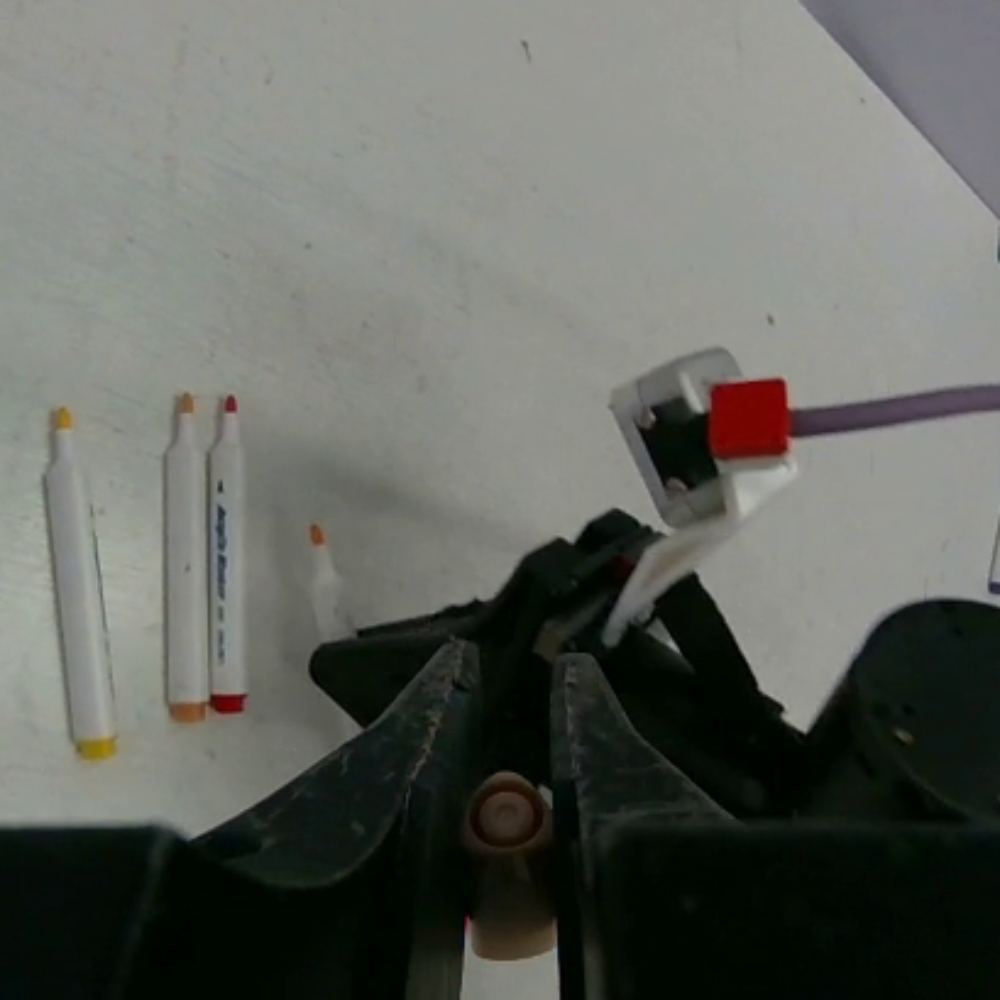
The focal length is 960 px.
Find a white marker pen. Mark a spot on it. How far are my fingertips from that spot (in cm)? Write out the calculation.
Where the fingertips would meet: pixel (519, 672), depth ≈ 14.9 cm
White marker pen: pixel (226, 463), depth ≈ 33.8 cm
Ahead = object depth - fingertip depth = 33.8 - 14.9 = 18.9 cm
Right of the fingertips ≈ -11.0 cm
Down from the fingertips ≈ -5.2 cm
Total distance = sqrt(ahead^2 + right^2 + down^2) = sqrt(18.9^2 + (-11.0)^2 + (-5.2)^2) = 22.5 cm
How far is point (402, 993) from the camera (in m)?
0.076
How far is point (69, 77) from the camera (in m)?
0.317
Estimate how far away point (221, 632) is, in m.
0.332
